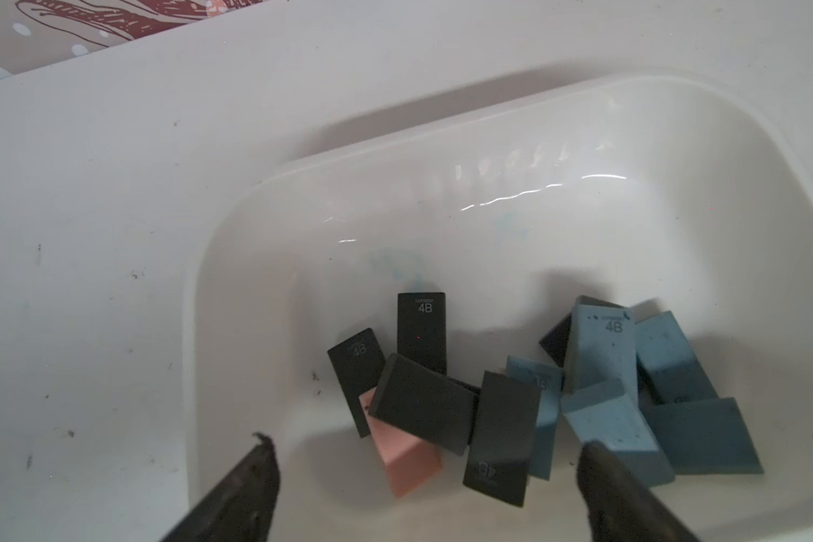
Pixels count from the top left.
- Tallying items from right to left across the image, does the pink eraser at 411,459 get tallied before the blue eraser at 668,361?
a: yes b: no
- b
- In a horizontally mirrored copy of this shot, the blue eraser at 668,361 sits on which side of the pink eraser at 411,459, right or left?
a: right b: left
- b
